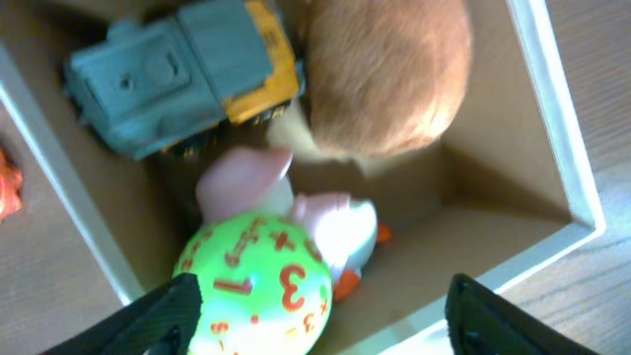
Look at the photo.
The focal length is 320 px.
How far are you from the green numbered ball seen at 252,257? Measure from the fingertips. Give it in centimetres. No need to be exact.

From the end effector fingertips to the green numbered ball seen at 252,257 it is 3 centimetres.

